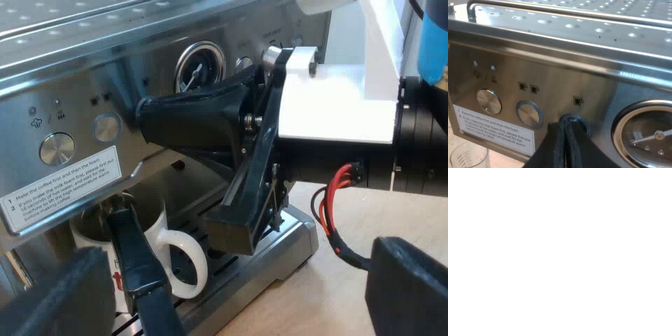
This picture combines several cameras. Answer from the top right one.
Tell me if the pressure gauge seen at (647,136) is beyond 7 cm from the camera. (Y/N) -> Y
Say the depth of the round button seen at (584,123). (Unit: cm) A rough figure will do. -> about 12 cm
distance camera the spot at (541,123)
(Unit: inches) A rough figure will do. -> about 5 in
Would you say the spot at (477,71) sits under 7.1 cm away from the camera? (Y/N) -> N
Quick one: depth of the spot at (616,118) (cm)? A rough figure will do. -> about 11 cm
